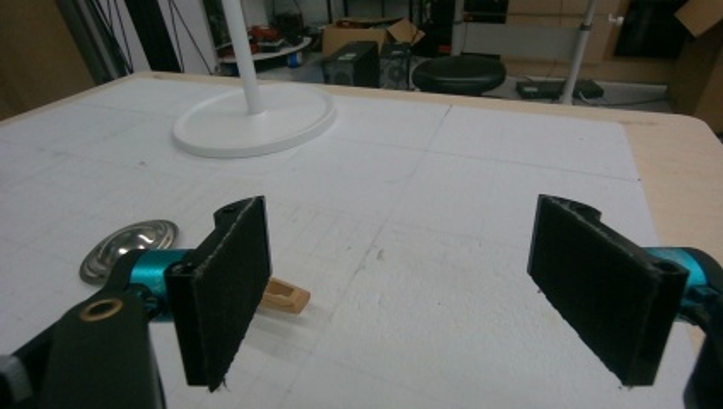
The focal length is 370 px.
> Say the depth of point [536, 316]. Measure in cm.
Maybe 22.5 centimeters.
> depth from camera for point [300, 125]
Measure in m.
0.442 meters or so.
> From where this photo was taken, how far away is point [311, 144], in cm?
42.5 centimeters from the camera.
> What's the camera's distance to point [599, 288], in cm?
Estimated at 7.8 centimeters.
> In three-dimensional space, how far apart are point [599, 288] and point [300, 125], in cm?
Straight line: 40.1 centimeters.
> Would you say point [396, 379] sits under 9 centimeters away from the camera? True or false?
false
